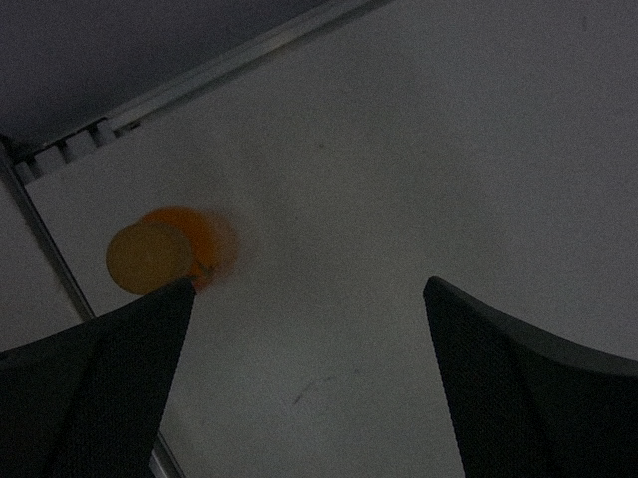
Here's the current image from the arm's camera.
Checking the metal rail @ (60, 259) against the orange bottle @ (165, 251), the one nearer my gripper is the orange bottle.
